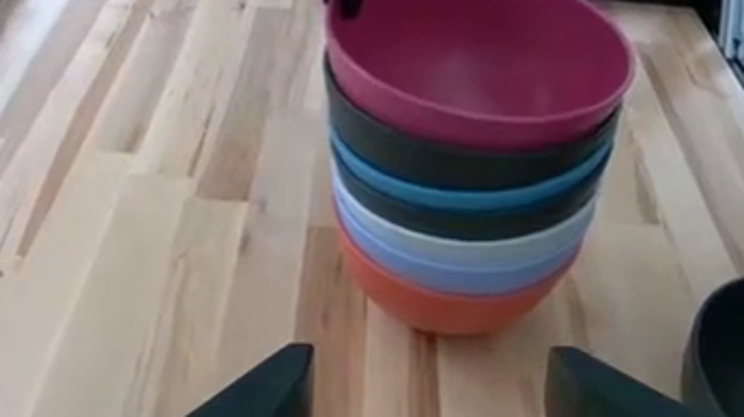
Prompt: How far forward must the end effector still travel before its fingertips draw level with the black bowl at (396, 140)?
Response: Approximately 21.1 centimeters.

